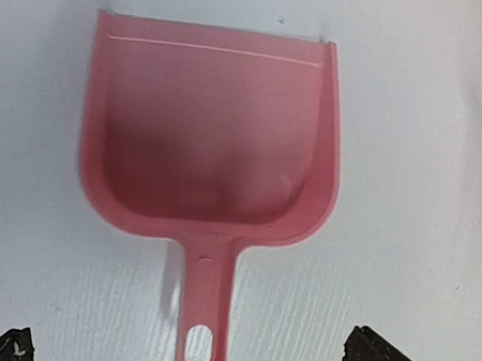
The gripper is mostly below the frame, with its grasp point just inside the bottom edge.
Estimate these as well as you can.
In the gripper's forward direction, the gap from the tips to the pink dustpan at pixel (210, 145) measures 128 mm.
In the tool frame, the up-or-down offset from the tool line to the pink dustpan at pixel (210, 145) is 13 mm up.
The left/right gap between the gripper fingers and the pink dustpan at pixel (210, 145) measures 12 mm to the right.
